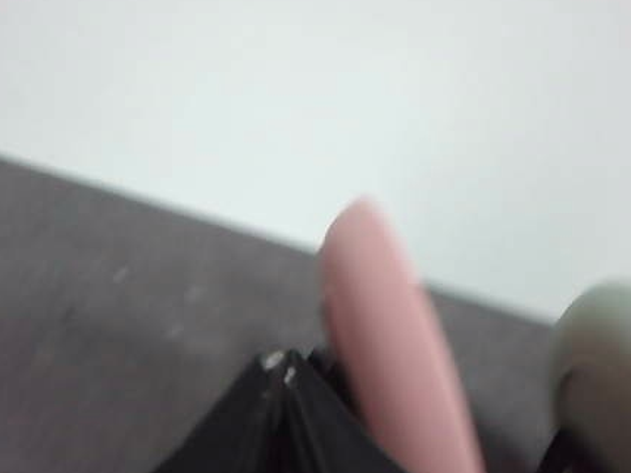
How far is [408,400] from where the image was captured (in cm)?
20.9

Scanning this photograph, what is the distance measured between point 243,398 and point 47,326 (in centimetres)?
37.5

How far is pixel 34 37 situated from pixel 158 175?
0.596 ft

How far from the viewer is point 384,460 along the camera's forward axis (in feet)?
0.281

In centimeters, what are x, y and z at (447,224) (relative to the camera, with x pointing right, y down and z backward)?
(15.3, -1.5, -78.6)

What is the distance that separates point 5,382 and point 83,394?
4.4cm

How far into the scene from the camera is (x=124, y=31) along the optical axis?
64.3 centimetres

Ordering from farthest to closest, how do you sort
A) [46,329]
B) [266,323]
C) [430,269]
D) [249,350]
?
[430,269], [266,323], [249,350], [46,329]

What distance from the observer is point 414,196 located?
0.766m

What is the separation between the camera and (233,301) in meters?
0.582

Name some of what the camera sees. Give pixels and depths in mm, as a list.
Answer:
- pink plate (399, 375): 214 mm

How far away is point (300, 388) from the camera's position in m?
0.105

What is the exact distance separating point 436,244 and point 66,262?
0.433 metres

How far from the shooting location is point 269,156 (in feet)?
2.360

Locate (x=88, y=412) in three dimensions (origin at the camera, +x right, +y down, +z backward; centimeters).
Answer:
(-12.9, 10.0, -37.8)

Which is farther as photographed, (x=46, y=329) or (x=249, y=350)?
(x=249, y=350)

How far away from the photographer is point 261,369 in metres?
0.114

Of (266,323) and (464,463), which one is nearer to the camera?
(464,463)
